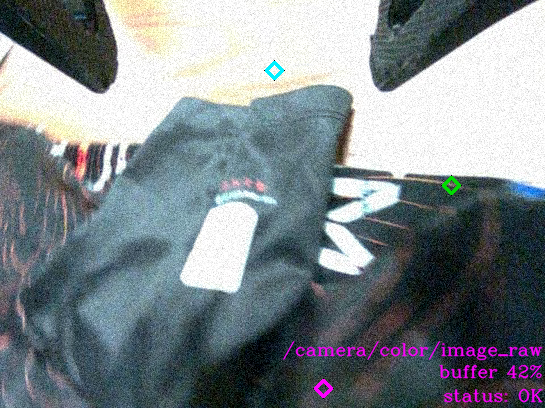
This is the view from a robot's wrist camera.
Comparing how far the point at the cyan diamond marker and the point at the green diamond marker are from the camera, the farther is the point at the cyan diamond marker.
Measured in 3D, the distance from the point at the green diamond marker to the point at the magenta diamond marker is 8.1 cm.
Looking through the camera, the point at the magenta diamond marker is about 12.0 cm away.
